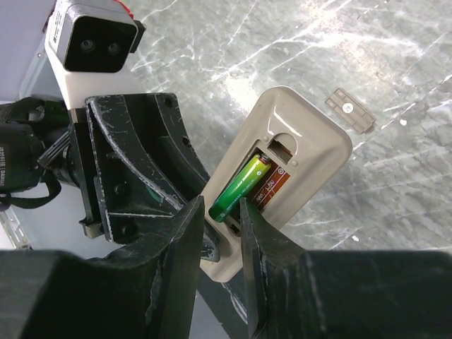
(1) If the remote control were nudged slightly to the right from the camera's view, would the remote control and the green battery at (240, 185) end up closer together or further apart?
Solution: further apart
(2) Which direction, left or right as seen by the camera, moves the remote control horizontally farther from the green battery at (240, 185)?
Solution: right
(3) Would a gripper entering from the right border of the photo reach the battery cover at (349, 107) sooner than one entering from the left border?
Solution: yes
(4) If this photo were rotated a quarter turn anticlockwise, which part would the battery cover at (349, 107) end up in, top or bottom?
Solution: top
